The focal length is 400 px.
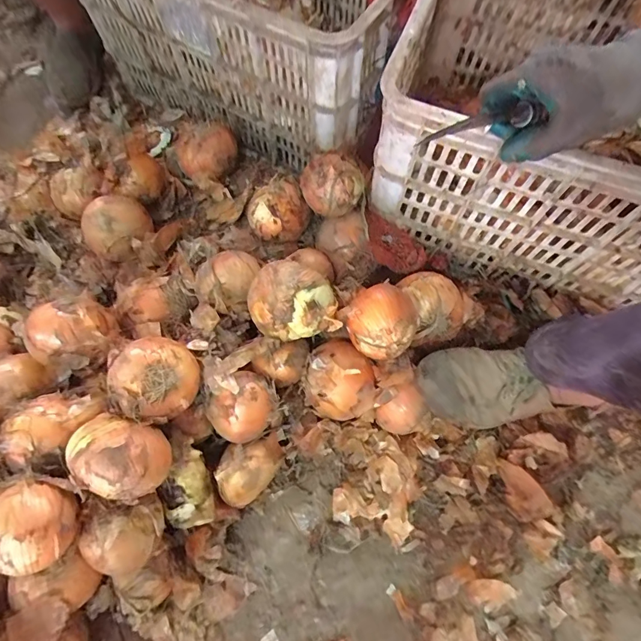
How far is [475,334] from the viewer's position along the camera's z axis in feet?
2.05

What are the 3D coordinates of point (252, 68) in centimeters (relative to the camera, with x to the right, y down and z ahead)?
(-10.5, -38.7, 61.5)

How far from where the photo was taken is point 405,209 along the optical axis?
57.1cm

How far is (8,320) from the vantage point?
58.3cm

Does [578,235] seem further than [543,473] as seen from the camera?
No

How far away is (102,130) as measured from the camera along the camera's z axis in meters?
0.81

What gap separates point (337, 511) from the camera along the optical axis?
1.751 feet

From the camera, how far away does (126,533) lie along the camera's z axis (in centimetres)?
42.0

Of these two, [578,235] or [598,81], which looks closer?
[598,81]

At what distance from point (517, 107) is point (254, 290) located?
0.33m

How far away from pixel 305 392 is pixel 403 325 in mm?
154

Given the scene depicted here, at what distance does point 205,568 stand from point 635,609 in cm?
54.4

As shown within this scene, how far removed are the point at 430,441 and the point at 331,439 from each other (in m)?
0.13

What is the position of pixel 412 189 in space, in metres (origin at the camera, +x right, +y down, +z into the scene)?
(0.120, -0.171, 0.523)

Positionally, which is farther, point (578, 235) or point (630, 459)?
point (630, 459)

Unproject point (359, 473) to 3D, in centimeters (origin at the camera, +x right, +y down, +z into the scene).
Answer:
(5.4, 21.1, 55.0)

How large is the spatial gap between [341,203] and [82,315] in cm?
35.6

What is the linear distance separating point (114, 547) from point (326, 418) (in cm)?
27.1

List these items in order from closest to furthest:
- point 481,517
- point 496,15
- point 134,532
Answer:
point 134,532, point 481,517, point 496,15

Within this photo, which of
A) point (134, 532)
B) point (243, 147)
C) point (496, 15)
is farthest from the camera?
point (243, 147)

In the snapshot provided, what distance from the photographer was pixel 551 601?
19.99 inches

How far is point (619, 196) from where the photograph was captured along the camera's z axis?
0.41 meters

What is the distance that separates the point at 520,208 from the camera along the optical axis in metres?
0.48
